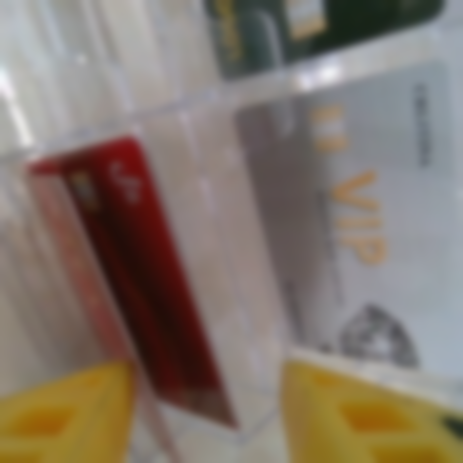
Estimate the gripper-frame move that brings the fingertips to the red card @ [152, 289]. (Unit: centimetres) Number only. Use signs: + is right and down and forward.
-1.4, -1.6, 1.6

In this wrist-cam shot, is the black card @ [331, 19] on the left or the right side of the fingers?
right

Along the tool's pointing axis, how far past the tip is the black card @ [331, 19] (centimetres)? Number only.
2.9

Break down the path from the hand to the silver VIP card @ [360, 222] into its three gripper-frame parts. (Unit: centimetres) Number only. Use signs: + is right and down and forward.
4.1, -3.1, 2.5

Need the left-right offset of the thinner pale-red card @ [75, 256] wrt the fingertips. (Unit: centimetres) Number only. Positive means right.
-4.0

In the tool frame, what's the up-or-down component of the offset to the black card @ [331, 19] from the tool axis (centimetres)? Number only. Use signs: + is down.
-7.9

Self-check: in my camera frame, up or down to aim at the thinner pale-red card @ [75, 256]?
up

